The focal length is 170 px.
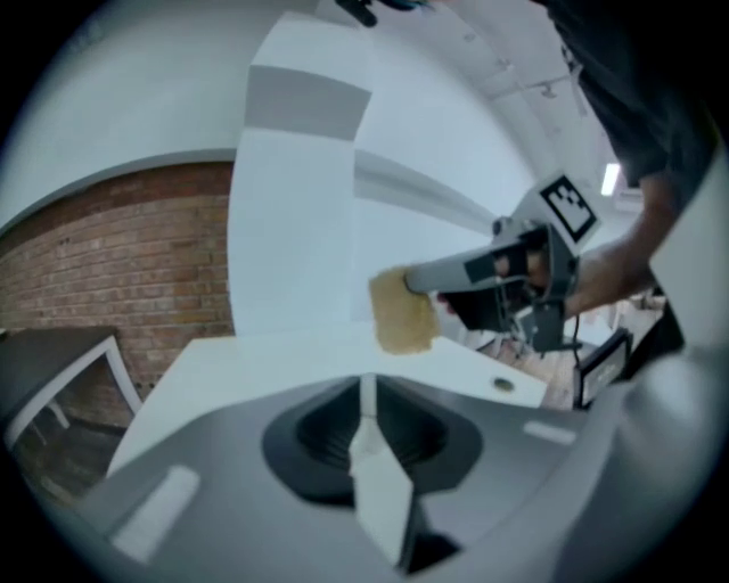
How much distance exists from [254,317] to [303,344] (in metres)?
0.20

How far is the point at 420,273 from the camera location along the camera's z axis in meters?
0.14

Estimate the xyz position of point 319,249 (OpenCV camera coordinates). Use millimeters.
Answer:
(-156, -141, 560)

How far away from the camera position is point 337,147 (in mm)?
505

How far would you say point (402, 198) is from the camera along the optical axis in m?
0.87

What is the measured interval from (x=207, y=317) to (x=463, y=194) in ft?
4.87

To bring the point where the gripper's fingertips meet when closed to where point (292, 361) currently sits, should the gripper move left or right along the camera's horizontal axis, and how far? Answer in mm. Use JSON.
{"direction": "left", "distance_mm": 189}

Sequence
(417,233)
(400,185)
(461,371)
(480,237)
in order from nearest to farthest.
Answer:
(461,371) → (400,185) → (417,233) → (480,237)

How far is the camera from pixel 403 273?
161 millimetres

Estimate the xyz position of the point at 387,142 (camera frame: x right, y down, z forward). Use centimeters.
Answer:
(9.8, -65.7, 61.4)

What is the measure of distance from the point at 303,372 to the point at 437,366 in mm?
319

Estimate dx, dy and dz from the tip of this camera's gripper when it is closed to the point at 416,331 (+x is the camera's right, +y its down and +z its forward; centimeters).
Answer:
(4.3, -1.2, 5.8)

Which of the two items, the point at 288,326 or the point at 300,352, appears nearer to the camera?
the point at 300,352

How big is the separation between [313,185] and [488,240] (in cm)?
157.6

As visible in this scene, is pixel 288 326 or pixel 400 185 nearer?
pixel 288 326

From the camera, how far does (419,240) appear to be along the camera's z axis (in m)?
0.97

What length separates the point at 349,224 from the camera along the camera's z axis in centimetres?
58.8

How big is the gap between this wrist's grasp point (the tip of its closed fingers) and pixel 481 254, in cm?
11.5

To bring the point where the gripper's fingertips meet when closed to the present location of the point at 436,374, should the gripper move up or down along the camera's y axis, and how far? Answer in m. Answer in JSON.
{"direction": "down", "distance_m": 0.137}

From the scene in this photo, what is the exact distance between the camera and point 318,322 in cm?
60.9

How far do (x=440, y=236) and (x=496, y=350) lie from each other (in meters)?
2.05

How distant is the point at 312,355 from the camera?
1.386ft

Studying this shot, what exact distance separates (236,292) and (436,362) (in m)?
0.62

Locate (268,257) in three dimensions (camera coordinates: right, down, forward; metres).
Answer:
(-0.305, -0.105, 0.491)

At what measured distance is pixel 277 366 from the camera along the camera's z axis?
1.183 feet

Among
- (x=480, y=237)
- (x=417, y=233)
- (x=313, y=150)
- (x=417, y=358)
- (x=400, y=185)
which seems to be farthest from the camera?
(x=480, y=237)

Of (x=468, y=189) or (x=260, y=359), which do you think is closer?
(x=260, y=359)
